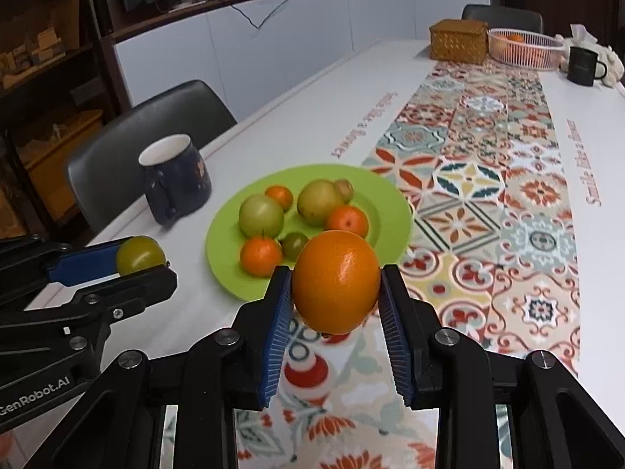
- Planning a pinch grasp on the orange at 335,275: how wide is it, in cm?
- About 3.0 cm.
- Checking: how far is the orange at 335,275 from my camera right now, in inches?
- About 4.0 in.
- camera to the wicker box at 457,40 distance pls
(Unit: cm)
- About 81.8 cm.
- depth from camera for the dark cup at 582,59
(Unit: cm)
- About 64.9 cm.
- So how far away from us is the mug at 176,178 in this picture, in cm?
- About 37.9 cm.
